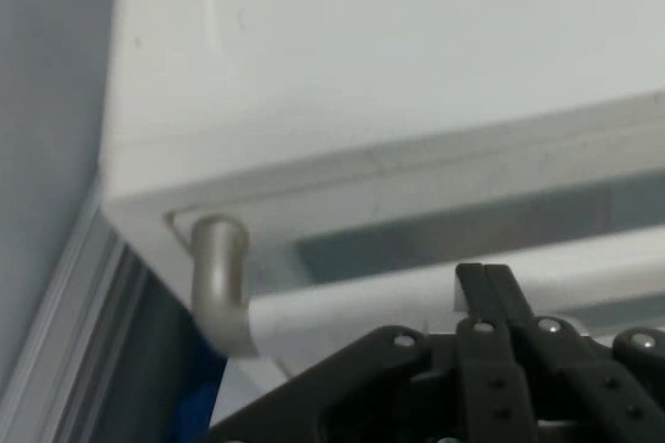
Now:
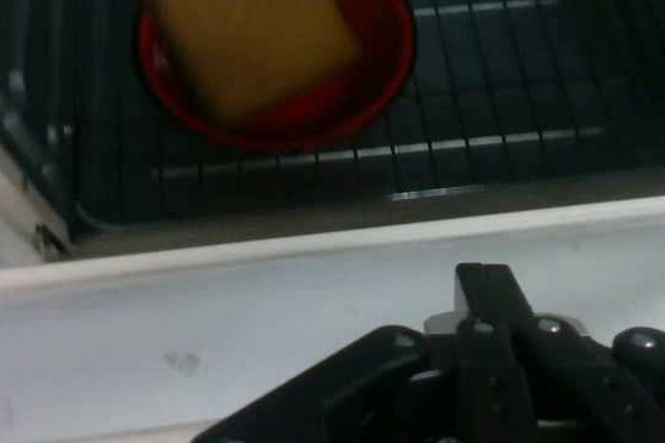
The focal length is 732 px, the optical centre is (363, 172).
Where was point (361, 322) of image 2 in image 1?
hidden
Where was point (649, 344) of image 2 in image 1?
on the gripper
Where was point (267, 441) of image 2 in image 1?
on the gripper
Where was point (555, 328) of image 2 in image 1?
on the gripper
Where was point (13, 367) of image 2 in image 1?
out of view
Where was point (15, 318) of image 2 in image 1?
hidden
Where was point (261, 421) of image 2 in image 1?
on the gripper
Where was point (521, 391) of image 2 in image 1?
on the gripper
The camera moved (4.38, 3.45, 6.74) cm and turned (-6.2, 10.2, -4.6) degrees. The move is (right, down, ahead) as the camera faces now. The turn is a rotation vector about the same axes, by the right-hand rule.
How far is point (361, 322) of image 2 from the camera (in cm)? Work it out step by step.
Match in image 1: hidden, so can't triangulate
Estimated depth ≈ 45.8 cm
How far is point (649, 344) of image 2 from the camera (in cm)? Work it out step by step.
Match in image 1: it moves with the camera, so can't triangulate
Estimated depth ≈ 13.2 cm
